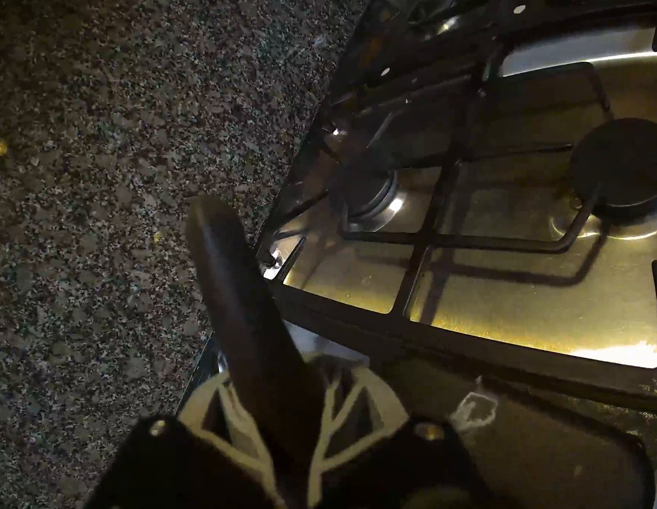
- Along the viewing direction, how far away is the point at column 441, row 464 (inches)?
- around 2.7 inches
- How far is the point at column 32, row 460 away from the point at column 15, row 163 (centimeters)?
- around 34.1 centimeters
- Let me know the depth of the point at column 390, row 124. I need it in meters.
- around 0.393 meters
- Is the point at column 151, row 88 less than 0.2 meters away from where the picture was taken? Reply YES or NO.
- NO
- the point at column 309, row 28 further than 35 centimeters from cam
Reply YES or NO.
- YES
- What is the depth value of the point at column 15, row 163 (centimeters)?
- around 32.4 centimeters
